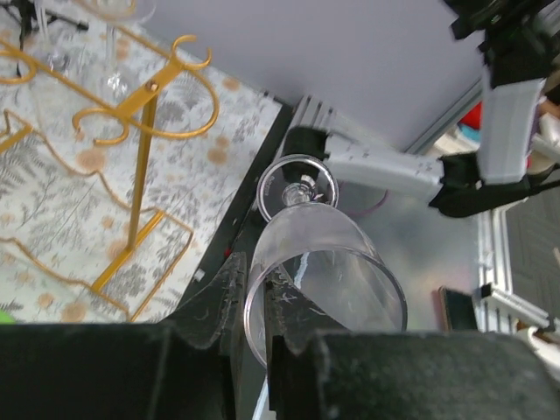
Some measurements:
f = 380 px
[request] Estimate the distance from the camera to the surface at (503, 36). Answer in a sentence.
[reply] The surface at (503, 36) is at a depth of 16.5 inches.
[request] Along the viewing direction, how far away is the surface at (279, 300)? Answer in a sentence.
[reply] The camera sees the surface at (279, 300) at a depth of 3.7 inches.
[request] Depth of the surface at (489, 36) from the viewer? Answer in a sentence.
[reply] The surface at (489, 36) has a depth from the camera of 16.8 inches.
